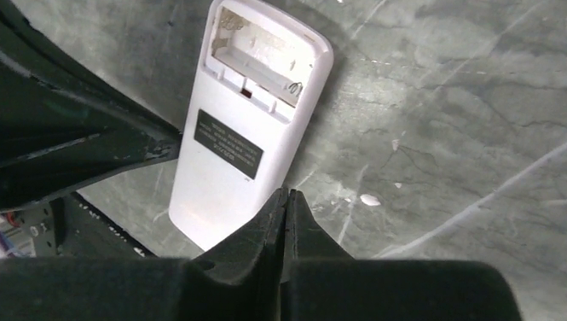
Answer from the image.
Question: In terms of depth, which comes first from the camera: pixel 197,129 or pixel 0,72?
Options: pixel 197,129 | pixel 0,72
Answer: pixel 0,72

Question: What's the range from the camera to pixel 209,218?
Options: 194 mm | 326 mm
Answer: 194 mm

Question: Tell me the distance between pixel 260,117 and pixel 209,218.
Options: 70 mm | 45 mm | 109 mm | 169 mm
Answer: 70 mm

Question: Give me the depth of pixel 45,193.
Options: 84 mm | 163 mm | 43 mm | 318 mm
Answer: 163 mm

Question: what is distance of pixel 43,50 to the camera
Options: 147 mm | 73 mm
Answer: 147 mm

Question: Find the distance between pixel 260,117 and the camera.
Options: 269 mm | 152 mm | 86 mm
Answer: 152 mm

